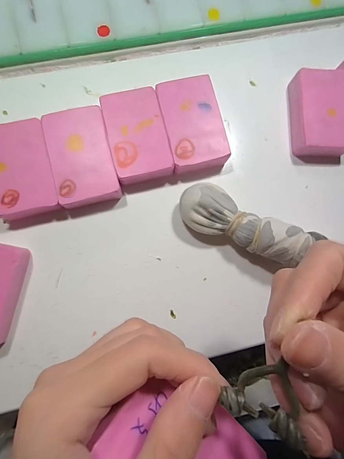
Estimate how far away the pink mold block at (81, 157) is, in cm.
19.7
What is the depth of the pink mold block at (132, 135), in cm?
20.3
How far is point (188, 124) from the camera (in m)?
0.198
